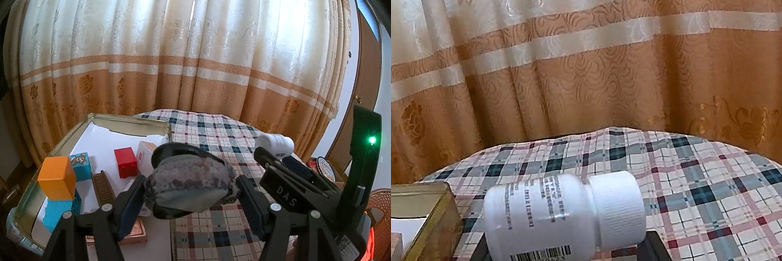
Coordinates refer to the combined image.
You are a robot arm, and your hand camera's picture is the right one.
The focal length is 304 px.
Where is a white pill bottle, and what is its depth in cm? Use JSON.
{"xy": [559, 219], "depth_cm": 9.8}
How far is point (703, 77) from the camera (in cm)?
43.9
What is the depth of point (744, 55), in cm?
46.5
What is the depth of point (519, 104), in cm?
50.2
